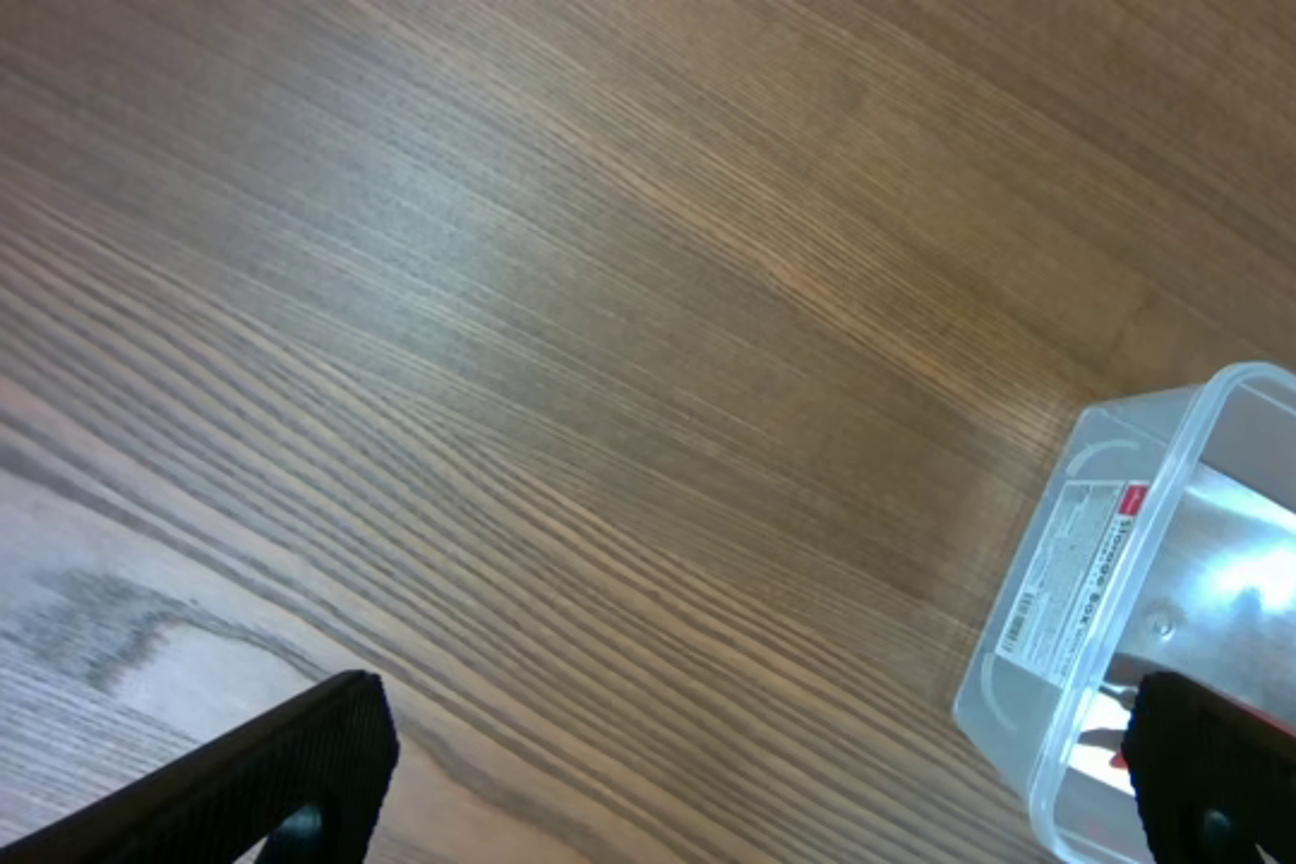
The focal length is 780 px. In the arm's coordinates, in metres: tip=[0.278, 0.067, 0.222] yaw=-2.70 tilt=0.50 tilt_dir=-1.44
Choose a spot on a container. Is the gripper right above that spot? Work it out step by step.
Container: at (1270, 553)
Spot straight below the gripper: (669, 523)
Offset right in the picture ≈ 0.292 m
Offset up in the picture ≈ -0.016 m
Picture right, in the arm's axes = (cos(yaw), sin(yaw)) = (cos(-2.70), sin(-2.70)) = (-0.904, -0.427)
Picture up, in the arm's axes = (-sin(yaw), cos(yaw)) = (0.427, -0.904)
Move = offset right · picture right + offset up · picture up = 0.292 · (-0.904, -0.427) + (-0.016) · (0.427, -0.904) = (-0.271, -0.110) m
Goal = tip + move = (0.278, 0.067) + (-0.271, -0.110) = (0.007, -0.043) m
Distance to move = √((-0.271)² + (-0.110)²) = 0.292 m
Lined up (within 0.02 m)? 0.292 ≥ 0.02, so no
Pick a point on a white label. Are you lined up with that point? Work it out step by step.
White label: at (1088, 529)
Spot straight below the gripper: (669, 523)
Offset right in the picture ≈ 0.156 m
Offset up in the picture ≈ 0.003 m
Picture right, in the arm's axes = (cos(yaw), sin(yaw)) = (cos(-2.70), sin(-2.70)) = (-0.904, -0.427)
Picture up, in the arm's axes = (-sin(yaw), cos(yaw)) = (0.427, -0.904)
Move = offset right · picture right + offset up · picture up = 0.156 · (-0.904, -0.427) + 0.003 · (0.427, -0.904) = (-0.140, -0.069) m
Goal = tip + move = (0.278, 0.067) + (-0.140, -0.069) = (0.138, -0.002) m
Distance to move = √((-0.140)² + (-0.069)²) = 0.156 m
Lined up (within 0.02 m)? 0.156 ≥ 0.02, so no
